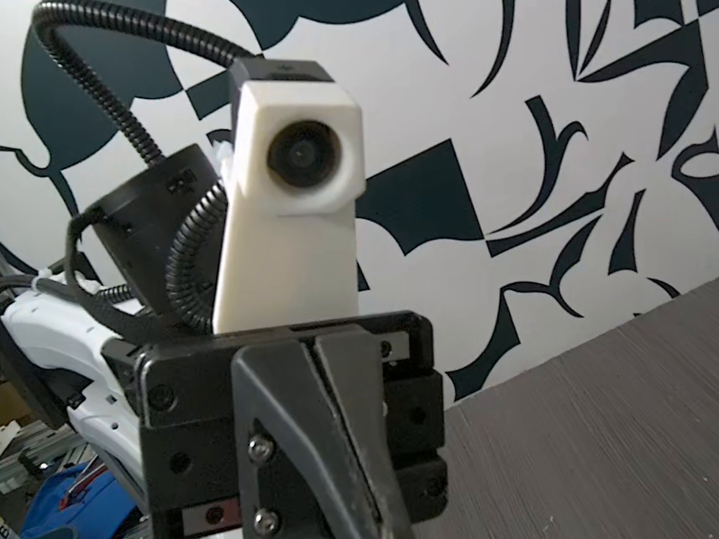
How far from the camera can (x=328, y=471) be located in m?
0.133

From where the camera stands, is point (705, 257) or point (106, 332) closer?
point (106, 332)

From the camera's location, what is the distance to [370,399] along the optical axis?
15.5 centimetres

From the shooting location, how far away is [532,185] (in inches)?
28.32

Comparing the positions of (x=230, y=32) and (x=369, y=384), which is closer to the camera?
(x=369, y=384)

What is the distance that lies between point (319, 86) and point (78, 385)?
1.407 ft

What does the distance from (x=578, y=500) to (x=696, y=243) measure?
429 mm

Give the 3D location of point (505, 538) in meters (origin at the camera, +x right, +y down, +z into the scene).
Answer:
(0.141, 0.244, 0.534)

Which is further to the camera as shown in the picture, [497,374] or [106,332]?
[497,374]

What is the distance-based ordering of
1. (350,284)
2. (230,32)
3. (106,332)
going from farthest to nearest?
(230,32)
(106,332)
(350,284)

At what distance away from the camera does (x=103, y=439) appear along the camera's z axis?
504 mm

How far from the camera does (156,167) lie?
0.240m

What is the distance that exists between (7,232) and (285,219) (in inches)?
24.85

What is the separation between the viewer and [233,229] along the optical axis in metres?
0.179

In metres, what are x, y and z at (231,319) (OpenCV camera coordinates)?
(-0.044, 0.016, 0.196)

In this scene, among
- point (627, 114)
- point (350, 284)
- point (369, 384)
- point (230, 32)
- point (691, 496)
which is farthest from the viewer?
point (627, 114)

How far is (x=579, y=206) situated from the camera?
73.4cm

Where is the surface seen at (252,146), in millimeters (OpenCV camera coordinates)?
(-29, -31, 154)

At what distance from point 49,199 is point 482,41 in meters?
0.528

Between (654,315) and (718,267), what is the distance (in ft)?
0.553

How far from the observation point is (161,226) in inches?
9.48

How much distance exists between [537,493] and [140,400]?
493mm

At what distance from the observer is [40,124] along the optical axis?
2.113 ft
